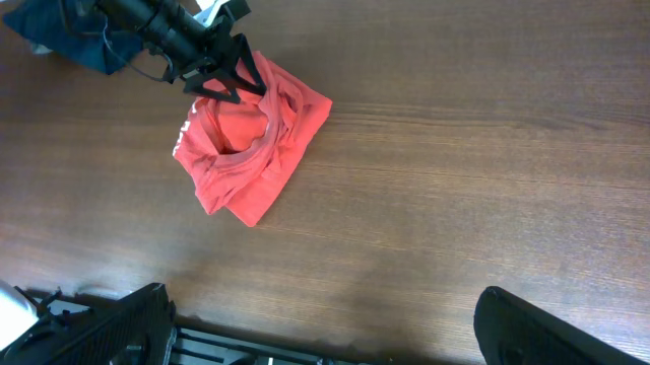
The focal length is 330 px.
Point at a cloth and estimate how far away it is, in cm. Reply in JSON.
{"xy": [245, 140], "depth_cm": 47.6}
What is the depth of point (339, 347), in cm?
42.7
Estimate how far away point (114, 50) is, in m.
0.622
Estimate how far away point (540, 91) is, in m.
0.443
